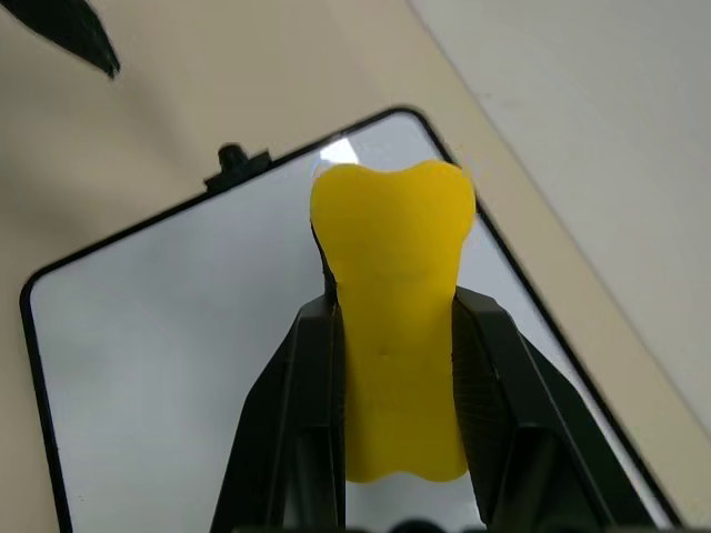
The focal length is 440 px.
Query: What's the z-distance of the surface at (x=402, y=294) from the camera? A rough figure will do.
Result: 9 centimeters
Query: the camera and the surface at (x=587, y=292) less than 30 centimeters apart?
Result: yes
Query: Is the surface at (x=461, y=108) more in the foreground than the surface at (x=478, y=452)?
Result: no
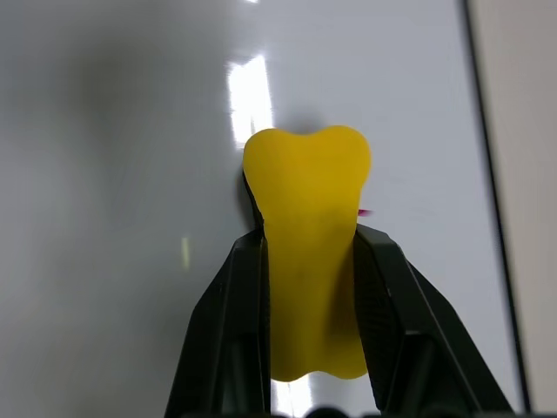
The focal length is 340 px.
Query: What's the z-distance of the yellow eraser at pixel (x=309, y=252) from the camera? A rough figure will do.
Result: 9 centimeters
Query: the camera and the surface at (x=347, y=270) less than 20 centimeters apart?
Result: yes
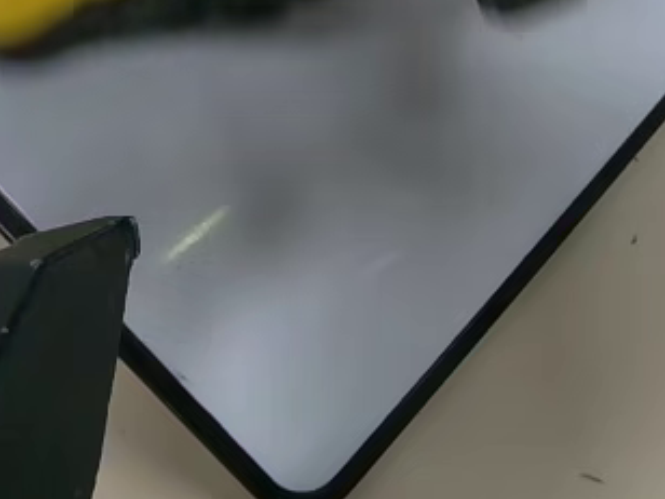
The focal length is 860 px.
Query: What's the z-distance of the surface at (x=489, y=214) from the camera? A rough figure will do.
Result: 20 centimeters
Query: the camera and the surface at (x=387, y=223) less than 30 centimeters apart?
Result: yes
